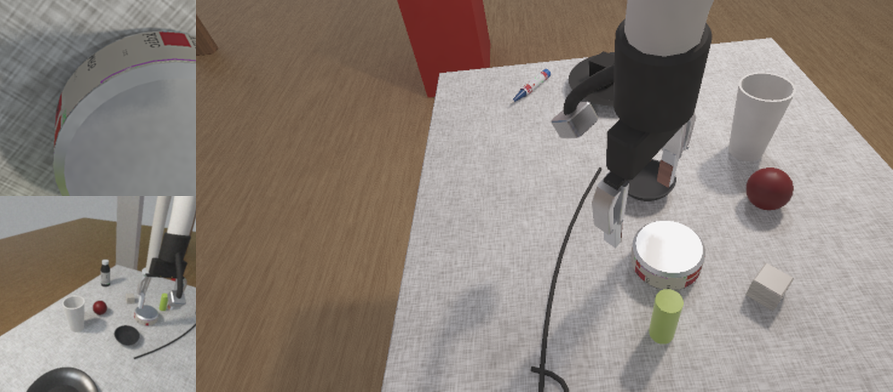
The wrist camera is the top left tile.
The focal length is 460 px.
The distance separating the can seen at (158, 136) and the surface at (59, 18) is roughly 58 mm.
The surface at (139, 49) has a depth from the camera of 163 mm.
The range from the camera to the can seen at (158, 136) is 163 mm.
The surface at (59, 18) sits 175 mm from the camera.
